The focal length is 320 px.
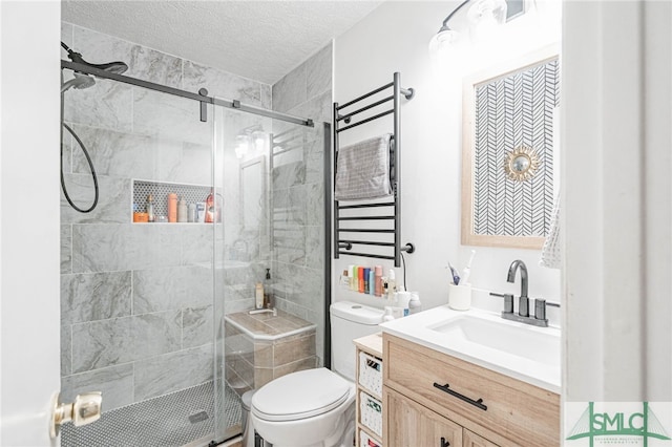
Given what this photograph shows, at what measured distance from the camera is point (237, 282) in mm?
1902

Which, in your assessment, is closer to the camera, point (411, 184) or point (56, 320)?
point (56, 320)

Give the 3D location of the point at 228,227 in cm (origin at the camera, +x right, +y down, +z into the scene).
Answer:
(-62, 2, 185)

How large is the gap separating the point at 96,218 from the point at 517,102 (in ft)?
7.39

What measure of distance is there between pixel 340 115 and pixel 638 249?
1.90 meters

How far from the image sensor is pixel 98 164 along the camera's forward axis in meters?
1.88

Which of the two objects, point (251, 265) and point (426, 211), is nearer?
point (426, 211)

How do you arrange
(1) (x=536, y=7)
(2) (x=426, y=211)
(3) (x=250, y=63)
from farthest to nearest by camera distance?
(3) (x=250, y=63) → (2) (x=426, y=211) → (1) (x=536, y=7)

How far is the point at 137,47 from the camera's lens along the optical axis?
6.99 ft

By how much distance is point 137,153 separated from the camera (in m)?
1.92

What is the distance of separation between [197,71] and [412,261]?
208 cm

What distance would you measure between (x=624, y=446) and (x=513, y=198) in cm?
104

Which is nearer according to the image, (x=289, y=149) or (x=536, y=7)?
(x=536, y=7)

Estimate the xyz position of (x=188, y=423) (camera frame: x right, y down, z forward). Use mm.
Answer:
(-853, 1157, 1848)

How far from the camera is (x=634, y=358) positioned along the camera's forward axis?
29 cm

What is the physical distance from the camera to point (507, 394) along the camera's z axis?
32.5 inches

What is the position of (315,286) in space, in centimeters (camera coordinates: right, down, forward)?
(-13, 42, 210)

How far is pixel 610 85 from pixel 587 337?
245mm

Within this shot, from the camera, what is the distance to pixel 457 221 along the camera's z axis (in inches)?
55.2

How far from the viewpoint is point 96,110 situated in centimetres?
191

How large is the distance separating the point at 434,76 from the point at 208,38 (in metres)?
1.50

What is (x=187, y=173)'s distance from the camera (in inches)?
81.5

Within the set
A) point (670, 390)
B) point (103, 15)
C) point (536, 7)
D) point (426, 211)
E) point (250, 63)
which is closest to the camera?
point (670, 390)
